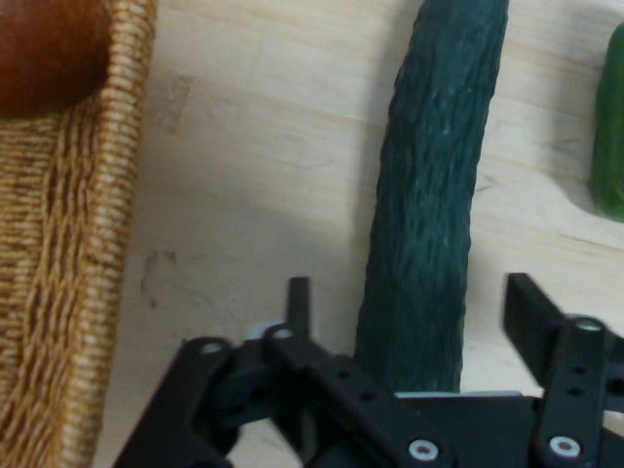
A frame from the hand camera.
The cucumber seen at (430, 196) lies at roughly 206 millimetres from the camera.
Straight-line distance, the surface at (575, 48) to the cucumber seen at (430, 196): 101 millimetres.
As the crow flies, the surface at (565, 249) to the surface at (127, 319) is 173 millimetres.
Of the surface at (187, 428) and the surface at (256, 238), the one in front from the camera's view is the surface at (187, 428).
From the lens, the surface at (118, 79) is about 153 millimetres away.
